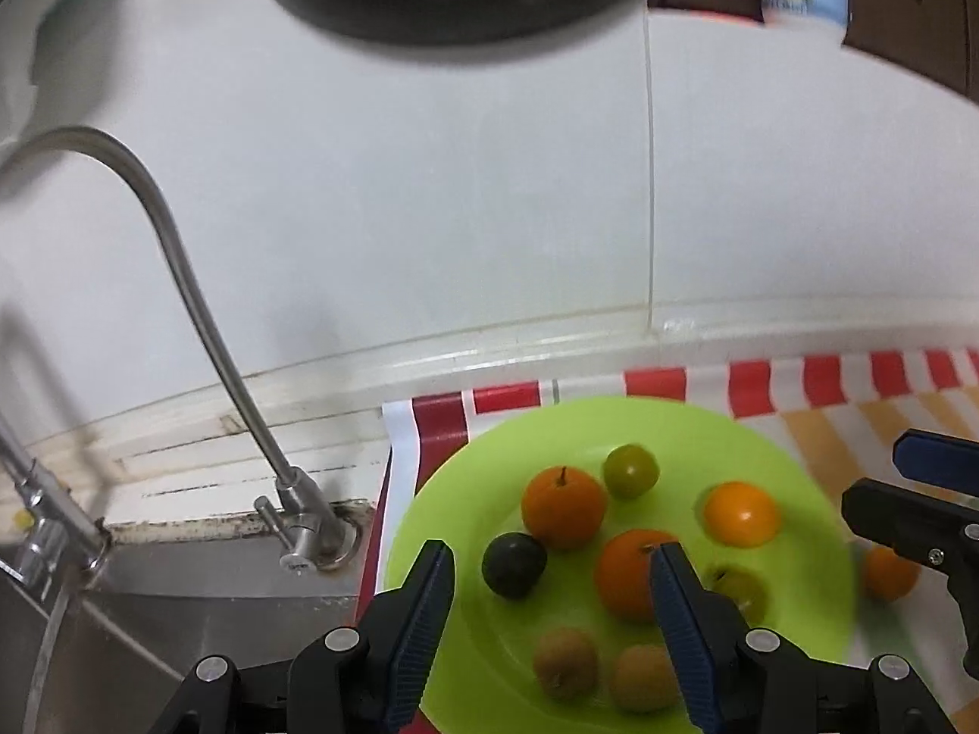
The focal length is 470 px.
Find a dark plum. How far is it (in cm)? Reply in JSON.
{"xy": [514, 563], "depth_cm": 19.2}
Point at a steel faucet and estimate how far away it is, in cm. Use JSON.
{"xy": [183, 280], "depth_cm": 13.3}
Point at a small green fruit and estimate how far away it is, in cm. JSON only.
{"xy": [630, 470], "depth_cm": 23.0}
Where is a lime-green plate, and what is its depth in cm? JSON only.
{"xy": [444, 525], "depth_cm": 22.4}
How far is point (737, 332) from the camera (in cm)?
28.8
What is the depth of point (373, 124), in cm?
18.7
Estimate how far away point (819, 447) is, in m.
0.26
